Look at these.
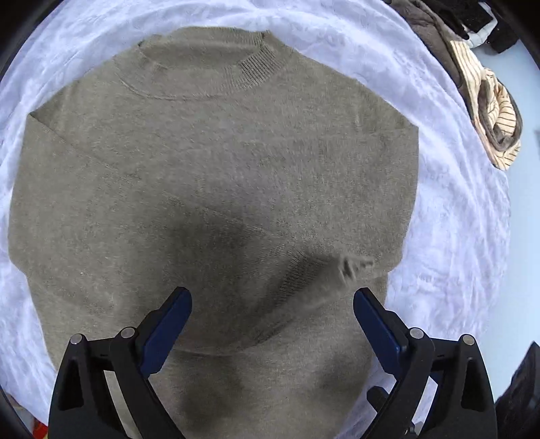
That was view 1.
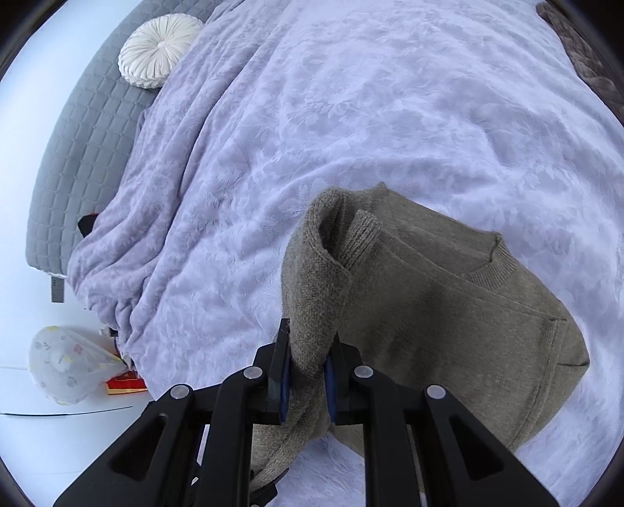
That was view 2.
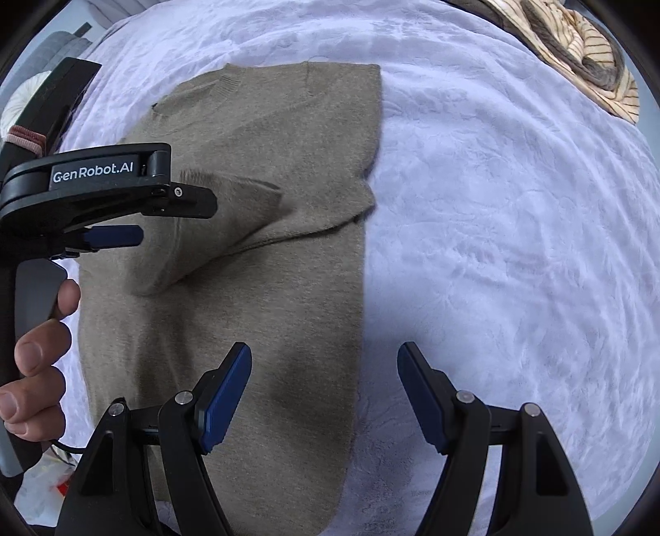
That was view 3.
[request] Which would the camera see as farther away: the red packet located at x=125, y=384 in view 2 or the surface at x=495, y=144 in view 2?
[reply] the red packet located at x=125, y=384 in view 2
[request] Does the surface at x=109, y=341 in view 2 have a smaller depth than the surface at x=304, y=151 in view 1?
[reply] no
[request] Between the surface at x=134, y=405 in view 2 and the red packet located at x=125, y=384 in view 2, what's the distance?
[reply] 0.146 metres
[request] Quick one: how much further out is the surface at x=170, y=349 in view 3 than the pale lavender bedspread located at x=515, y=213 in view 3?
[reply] 0.039 metres
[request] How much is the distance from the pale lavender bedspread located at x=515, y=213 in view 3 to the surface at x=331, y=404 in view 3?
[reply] 0.215 metres
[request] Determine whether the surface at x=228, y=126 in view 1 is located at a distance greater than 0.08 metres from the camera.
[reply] yes
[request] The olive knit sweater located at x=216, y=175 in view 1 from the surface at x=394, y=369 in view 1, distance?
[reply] 0.159 metres
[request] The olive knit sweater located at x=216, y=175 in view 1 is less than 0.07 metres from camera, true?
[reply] no
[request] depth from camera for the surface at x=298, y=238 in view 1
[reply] 0.165 metres
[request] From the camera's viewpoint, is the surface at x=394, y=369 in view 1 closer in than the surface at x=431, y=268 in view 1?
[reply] yes
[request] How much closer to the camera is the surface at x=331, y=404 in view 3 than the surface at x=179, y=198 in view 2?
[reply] 0.358 metres
